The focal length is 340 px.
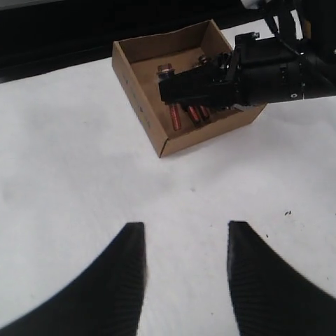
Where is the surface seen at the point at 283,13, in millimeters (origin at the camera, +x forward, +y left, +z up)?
(283, -97, 130)

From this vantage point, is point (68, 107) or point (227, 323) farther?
point (68, 107)

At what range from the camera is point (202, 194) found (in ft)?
1.395

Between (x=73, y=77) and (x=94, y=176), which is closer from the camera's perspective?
(x=94, y=176)

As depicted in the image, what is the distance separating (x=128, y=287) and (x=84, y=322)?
0.026m

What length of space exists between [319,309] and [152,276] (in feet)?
1.070

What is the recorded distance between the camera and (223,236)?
0.409 meters

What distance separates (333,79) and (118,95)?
0.270 m

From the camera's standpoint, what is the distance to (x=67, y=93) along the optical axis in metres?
0.445

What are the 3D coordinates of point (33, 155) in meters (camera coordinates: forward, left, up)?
(0.406, 0.155, 0.014)

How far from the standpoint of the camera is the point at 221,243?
406 mm

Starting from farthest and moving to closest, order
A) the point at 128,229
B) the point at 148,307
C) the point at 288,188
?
the point at 288,188
the point at 148,307
the point at 128,229

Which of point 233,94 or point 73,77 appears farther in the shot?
point 73,77

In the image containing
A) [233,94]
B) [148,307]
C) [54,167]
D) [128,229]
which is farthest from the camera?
[54,167]

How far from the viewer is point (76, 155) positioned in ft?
1.363

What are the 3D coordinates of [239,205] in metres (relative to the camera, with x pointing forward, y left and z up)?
(0.429, -0.089, -0.047)

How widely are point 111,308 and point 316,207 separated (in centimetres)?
42.9

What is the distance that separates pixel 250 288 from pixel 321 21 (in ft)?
0.791

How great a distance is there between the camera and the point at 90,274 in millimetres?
85

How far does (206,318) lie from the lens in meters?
0.371

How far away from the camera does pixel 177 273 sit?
1.259 feet

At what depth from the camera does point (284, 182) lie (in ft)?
1.490

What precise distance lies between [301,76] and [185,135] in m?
0.148
